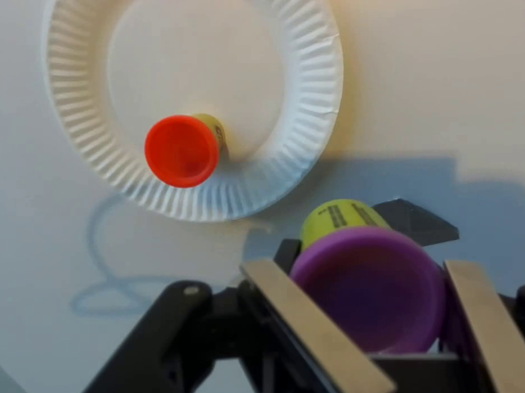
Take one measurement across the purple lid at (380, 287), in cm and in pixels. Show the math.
True size ≈ 4.6 cm
Edges: (329, 235), (433, 341)
Apparent size = √((433 - 329)² + (341 - 235)²) = 148 px
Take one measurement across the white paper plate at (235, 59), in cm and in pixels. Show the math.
True size ≈ 21.8 cm
Edges: (56, 110), (338, 110)
Apparent size = 338 - 56 = 282 px
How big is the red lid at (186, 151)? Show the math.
True size ≈ 5.1 cm
Edges: (144, 151), (218, 151)
Apparent size = 218 - 144 = 74 px
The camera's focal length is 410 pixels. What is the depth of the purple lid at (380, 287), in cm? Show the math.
Distance = focal length · true size / apparent size = 410 · 4.6 / 148 = 12.7 cm
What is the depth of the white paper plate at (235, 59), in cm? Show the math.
Distance = focal length · true size / apparent size = 410 · 21.8 / 282 = 31.7 cm
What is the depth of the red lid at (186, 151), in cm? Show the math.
Distance = focal length · true size / apparent size = 410 · 5.1 / 74 = 28.3 cm
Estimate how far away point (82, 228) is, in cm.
39.0
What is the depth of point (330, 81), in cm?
28.9
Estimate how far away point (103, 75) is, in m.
0.324
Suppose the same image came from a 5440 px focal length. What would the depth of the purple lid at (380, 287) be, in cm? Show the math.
Distance = focal length · true size / apparent size = 5440 · 4.6 / 148 = 169.1 cm
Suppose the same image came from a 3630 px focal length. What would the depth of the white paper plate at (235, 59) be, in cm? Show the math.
Distance = focal length · true size / apparent size = 3630 · 21.8 / 282 = 280.6 cm
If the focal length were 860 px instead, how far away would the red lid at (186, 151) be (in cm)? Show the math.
Distance = focal length · true size / apparent size = 860 · 5.1 / 74 = 59.3 cm
